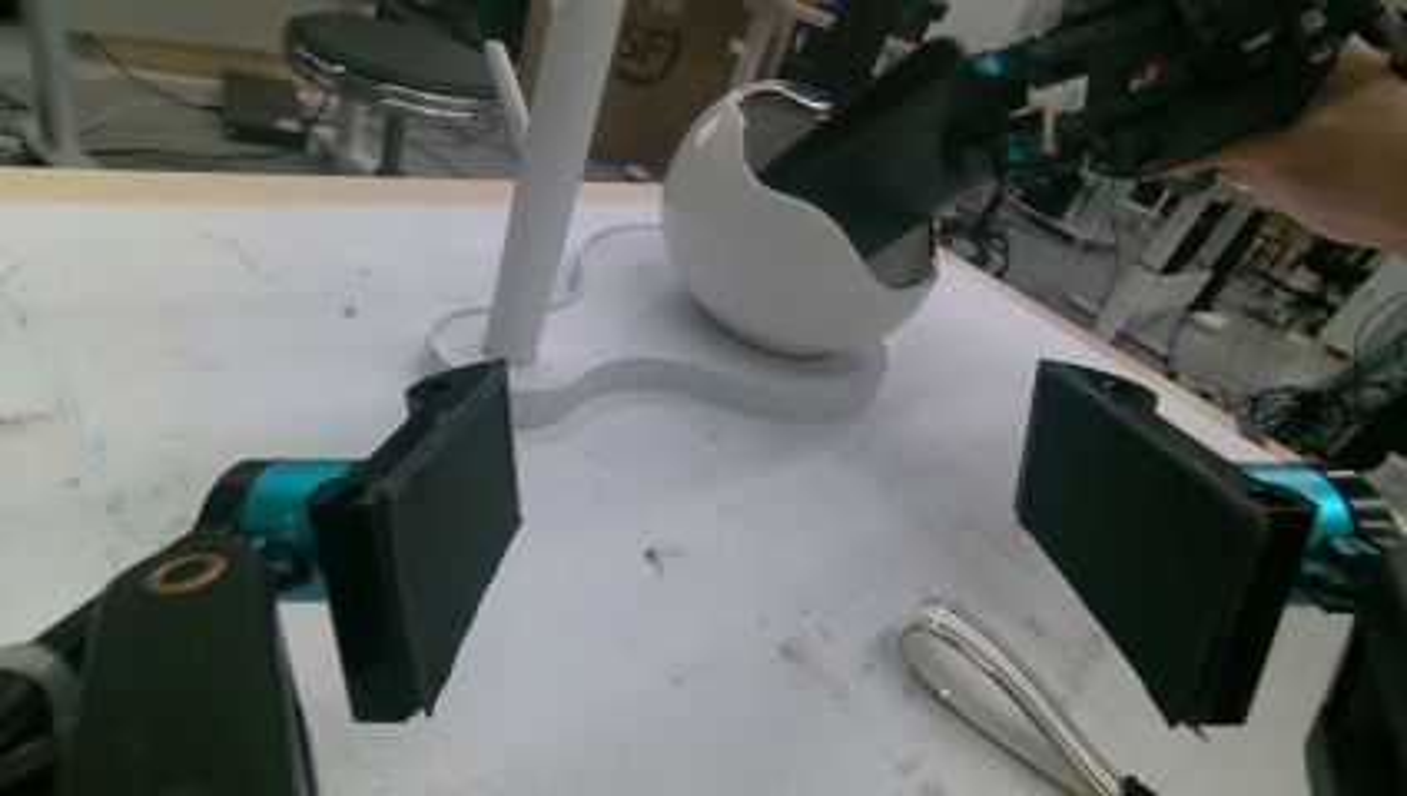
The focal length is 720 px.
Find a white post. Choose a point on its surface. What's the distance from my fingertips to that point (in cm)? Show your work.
Where the fingertips would meet: at (765, 445), depth ≈ 11.4 cm
White post: at (559, 134), depth ≈ 22.2 cm
Forward = object depth - fingertip depth = 22.2 - 11.4 = 10.8 cm
Right of the fingertips ≈ -5.4 cm
Down from the fingertips ≈ -8.9 cm
Total distance = √(forward² + right² + down²) = √(10.8² + (-5.4)² + (-8.9)²) = 15.0 cm
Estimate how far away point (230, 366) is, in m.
0.233
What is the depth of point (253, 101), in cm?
190.4
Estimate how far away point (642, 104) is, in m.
2.539
